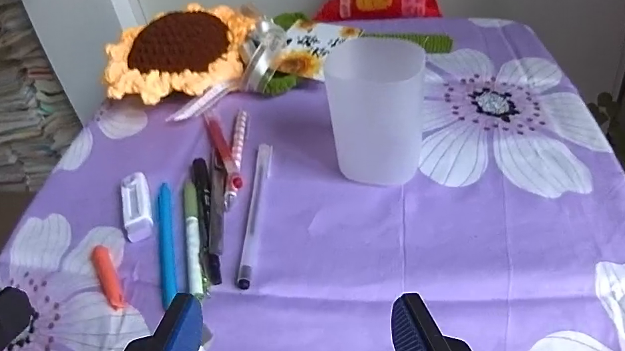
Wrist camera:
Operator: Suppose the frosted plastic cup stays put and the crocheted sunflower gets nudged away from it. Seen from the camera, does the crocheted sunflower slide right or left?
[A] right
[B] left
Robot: [B]
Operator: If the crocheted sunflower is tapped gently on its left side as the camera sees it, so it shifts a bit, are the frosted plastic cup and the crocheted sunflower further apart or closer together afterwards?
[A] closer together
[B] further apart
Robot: [A]
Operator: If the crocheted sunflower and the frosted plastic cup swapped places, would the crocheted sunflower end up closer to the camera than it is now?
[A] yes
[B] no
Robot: [A]
